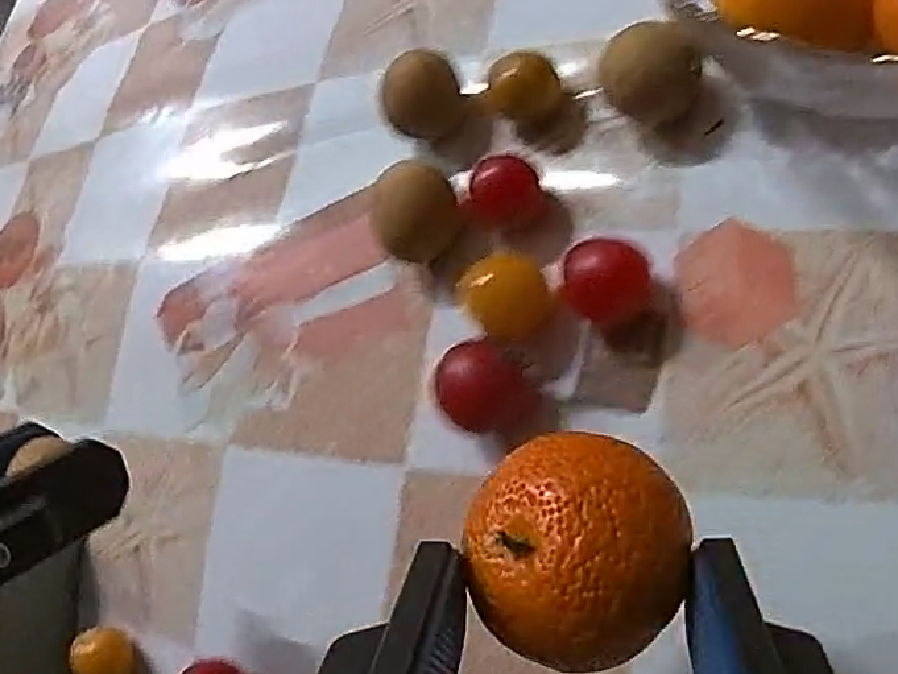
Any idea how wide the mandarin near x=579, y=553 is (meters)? 0.034 m
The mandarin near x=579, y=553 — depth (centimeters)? 10.7 cm
